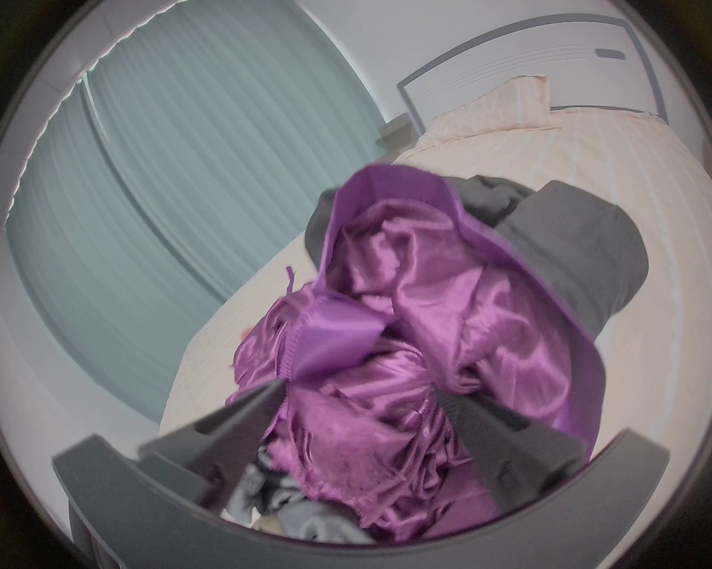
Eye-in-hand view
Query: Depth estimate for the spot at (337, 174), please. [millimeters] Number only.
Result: 1272
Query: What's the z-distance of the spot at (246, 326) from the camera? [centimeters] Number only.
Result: 45.6
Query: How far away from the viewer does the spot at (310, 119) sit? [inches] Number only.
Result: 41.3
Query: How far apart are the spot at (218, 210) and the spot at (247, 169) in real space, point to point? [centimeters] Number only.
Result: 31.0
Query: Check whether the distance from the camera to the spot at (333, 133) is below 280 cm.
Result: Yep.
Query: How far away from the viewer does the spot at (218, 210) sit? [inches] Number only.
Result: 38.5
